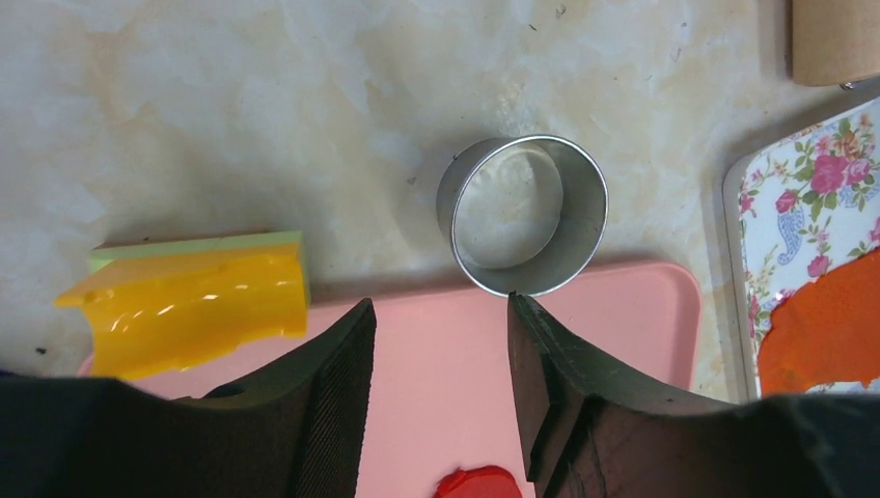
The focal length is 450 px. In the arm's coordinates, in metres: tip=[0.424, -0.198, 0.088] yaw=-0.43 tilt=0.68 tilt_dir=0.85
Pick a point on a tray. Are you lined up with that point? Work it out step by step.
Tray: pixel (801, 187)
Spot straight below the gripper: (414, 258)
Offset right in the picture ≈ 0.225 m
Offset up in the picture ≈ 0.032 m
Picture right, in the arm's axes = (cos(yaw), sin(yaw)) = (cos(-0.43), sin(-0.43)) = (0.909, -0.417)
Picture up, in the arm's axes = (-sin(yaw), cos(yaw)) = (0.417, 0.909)
Move = offset right · picture right + offset up · picture up = 0.225 · (0.909, -0.417) + 0.032 · (0.417, 0.909) = (0.218, -0.065) m
Goal = tip + move = (0.424, -0.198) + (0.218, -0.065) = (0.642, -0.263) m
Distance to move = √(0.218² + (-0.065)²) = 0.227 m
Lined up (within 0.02 m)? 0.227 ≥ 0.02, so no
